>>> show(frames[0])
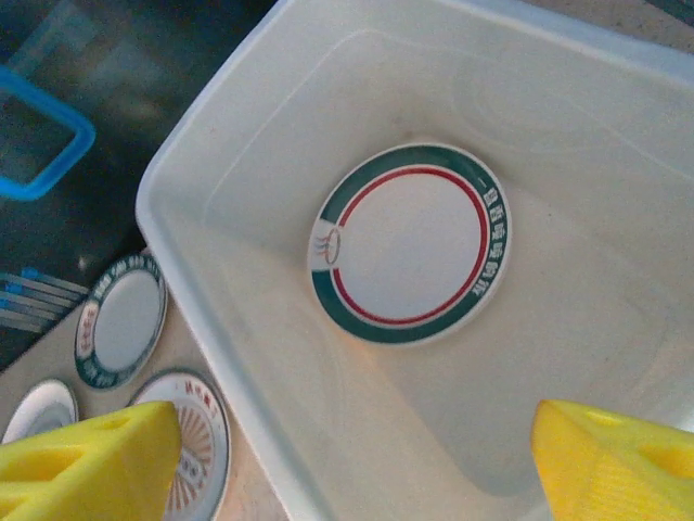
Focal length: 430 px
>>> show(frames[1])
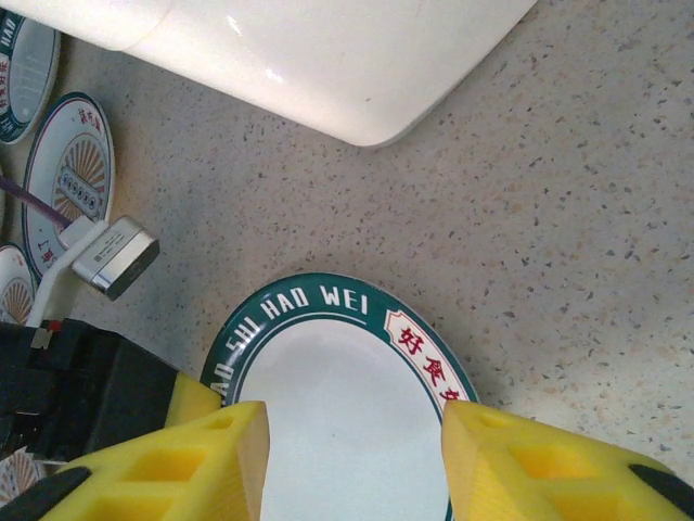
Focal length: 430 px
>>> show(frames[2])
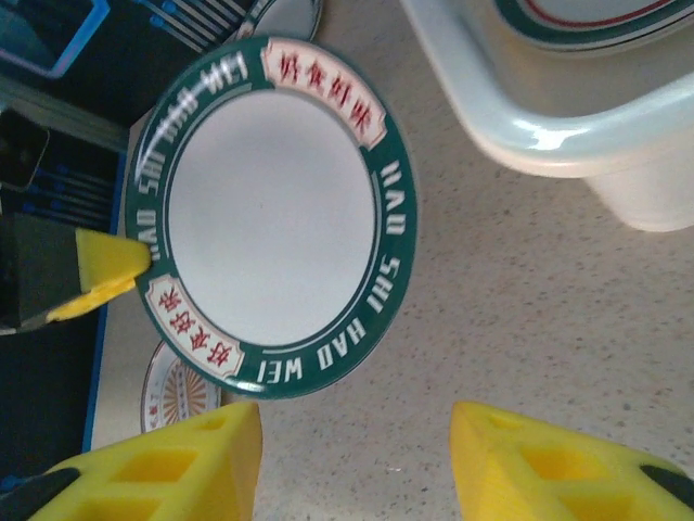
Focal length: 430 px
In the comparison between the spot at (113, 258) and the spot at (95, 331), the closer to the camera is the spot at (113, 258).
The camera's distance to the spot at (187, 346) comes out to 23.8 cm.
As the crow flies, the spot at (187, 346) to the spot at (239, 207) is 8.3 cm.
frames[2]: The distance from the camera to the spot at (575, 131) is 11.2 cm.
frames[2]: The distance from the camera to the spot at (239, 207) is 23.3 cm.
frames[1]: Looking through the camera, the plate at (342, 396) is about 22.0 cm away.
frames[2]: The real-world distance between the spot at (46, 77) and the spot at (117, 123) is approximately 14.2 cm.
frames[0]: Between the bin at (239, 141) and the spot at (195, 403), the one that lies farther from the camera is the spot at (195, 403).
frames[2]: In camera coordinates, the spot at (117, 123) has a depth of 85.6 cm.
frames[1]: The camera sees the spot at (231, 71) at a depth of 12.6 cm.
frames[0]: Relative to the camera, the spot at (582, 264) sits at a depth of 31.0 cm.
